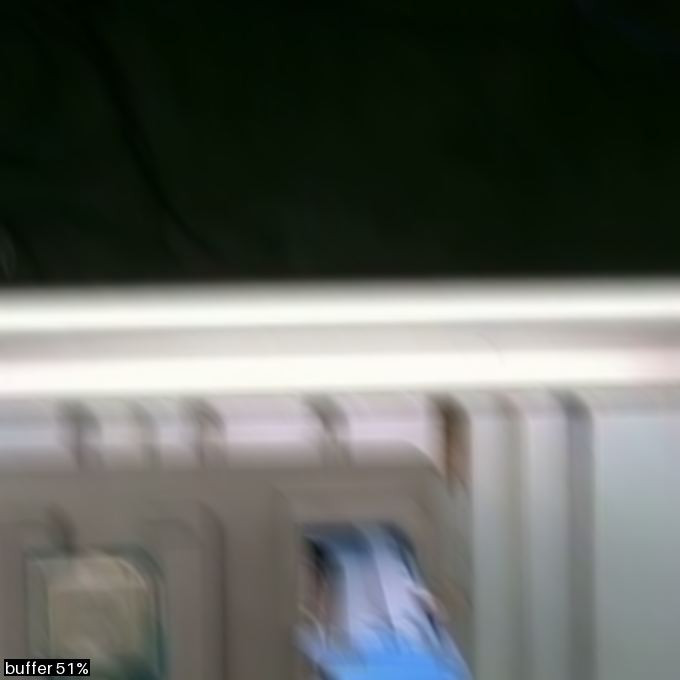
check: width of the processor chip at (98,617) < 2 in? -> yes
